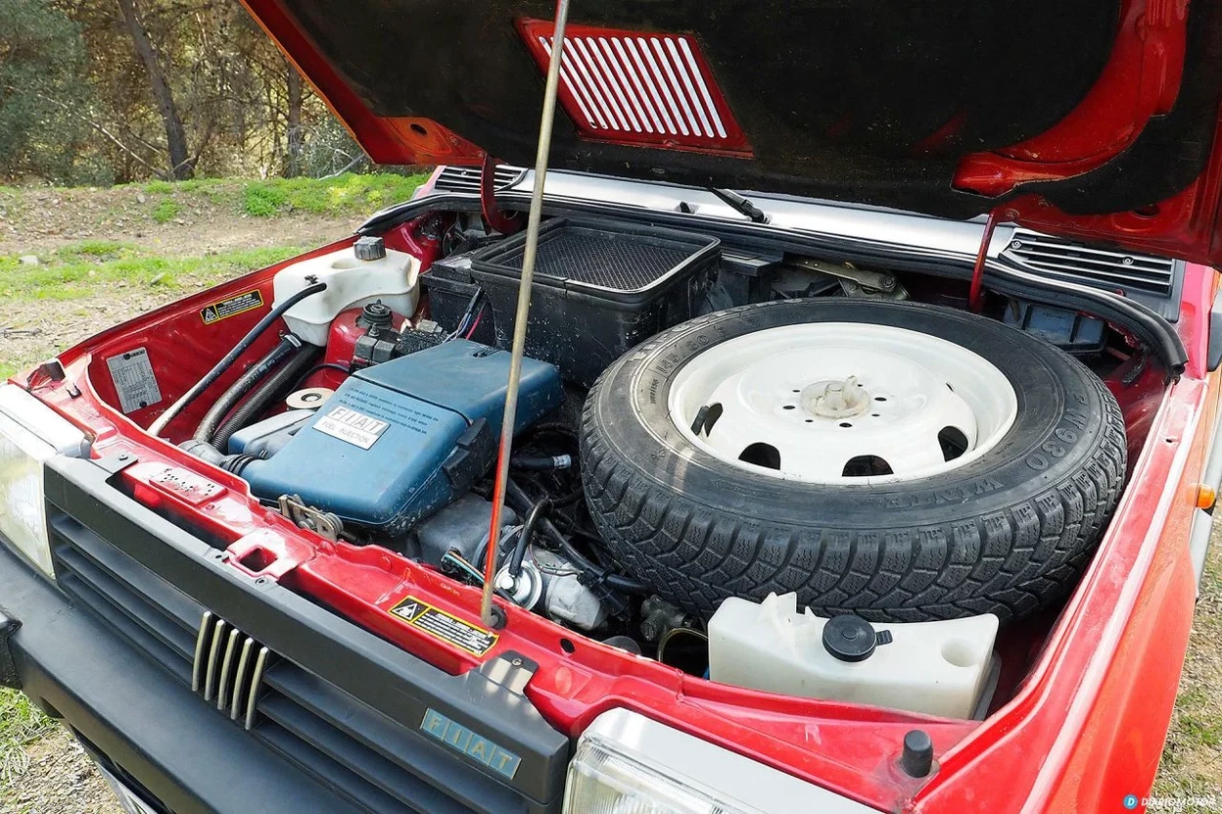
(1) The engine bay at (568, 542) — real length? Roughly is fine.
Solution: 1.1 m
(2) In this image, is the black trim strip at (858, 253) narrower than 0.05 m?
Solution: yes
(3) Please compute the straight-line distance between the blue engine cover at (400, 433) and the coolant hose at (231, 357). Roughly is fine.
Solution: 0.4 m
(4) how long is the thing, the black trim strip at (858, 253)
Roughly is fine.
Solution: 1.0 m
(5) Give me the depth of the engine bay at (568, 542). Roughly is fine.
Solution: 1.2 m
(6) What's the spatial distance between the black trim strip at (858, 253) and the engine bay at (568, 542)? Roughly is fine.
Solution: 0.5 m
